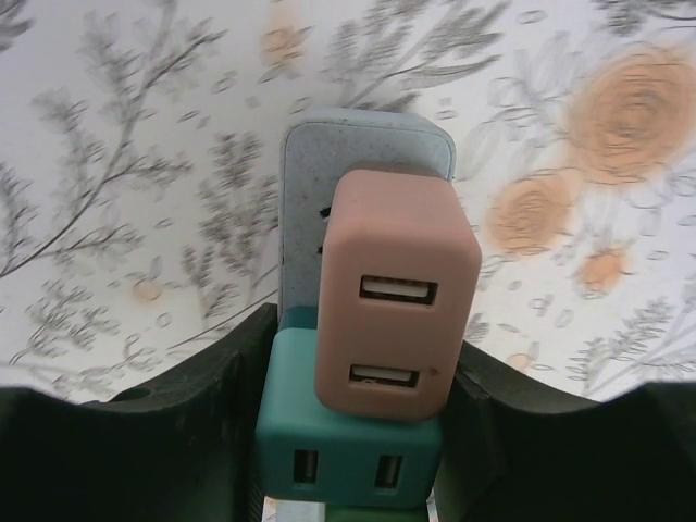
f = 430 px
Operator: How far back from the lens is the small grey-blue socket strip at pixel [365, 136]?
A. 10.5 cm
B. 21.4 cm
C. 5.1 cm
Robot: A.
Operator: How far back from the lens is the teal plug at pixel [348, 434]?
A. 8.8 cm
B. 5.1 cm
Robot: A.
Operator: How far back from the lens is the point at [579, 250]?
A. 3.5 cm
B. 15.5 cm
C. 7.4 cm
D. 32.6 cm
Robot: B.
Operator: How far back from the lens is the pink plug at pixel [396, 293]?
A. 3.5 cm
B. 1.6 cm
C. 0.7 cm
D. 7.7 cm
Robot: D.
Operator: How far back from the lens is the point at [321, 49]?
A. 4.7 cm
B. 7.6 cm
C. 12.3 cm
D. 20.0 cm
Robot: C.
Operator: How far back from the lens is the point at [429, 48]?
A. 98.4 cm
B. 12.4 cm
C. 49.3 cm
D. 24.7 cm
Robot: B.
